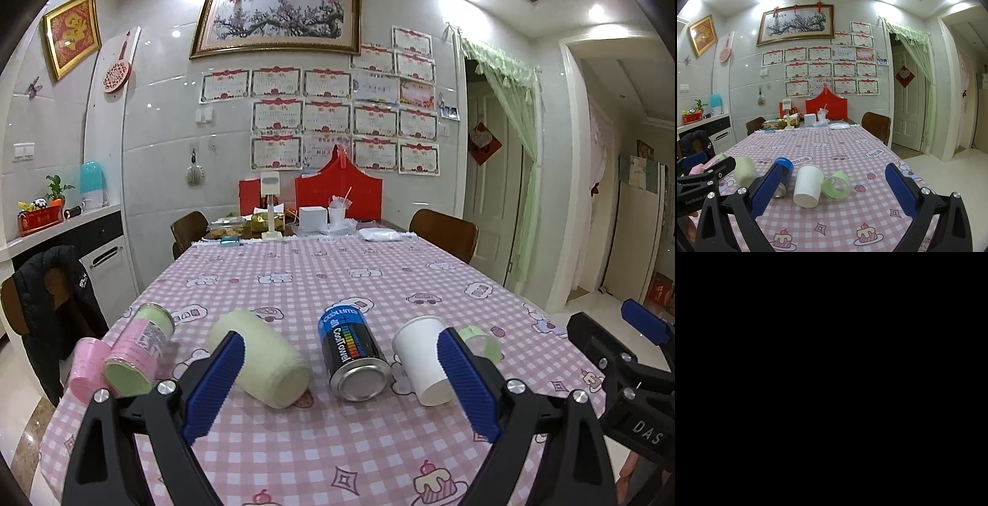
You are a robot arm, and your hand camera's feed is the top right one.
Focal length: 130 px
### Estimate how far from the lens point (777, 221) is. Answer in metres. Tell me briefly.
About 0.193 metres.

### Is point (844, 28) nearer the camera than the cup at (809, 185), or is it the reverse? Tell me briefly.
The cup at (809, 185), by the look of it.

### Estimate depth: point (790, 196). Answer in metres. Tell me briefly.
Somewhere near 0.275 metres.

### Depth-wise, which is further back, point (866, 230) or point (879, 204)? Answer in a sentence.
Point (879, 204) sits farther back.

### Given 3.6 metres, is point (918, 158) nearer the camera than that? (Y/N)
Y

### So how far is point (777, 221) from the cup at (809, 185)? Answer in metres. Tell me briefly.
Around 0.109 metres, point to point.

